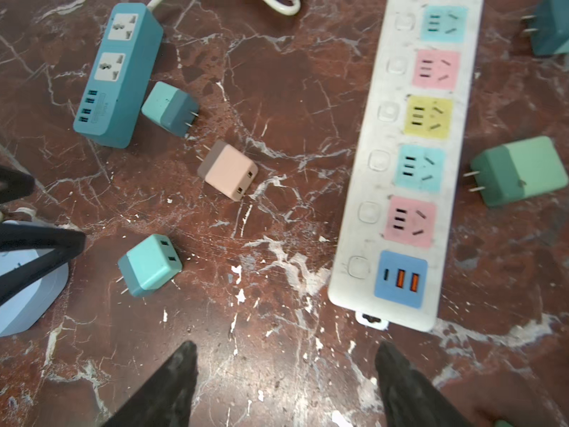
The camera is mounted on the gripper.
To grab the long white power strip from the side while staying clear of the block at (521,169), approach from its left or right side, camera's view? Left
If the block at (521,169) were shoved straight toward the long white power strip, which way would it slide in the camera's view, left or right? Left
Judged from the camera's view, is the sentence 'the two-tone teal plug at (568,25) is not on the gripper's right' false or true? False
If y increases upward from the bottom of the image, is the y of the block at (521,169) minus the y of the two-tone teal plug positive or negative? Negative
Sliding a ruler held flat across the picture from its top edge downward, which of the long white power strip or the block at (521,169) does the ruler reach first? The block
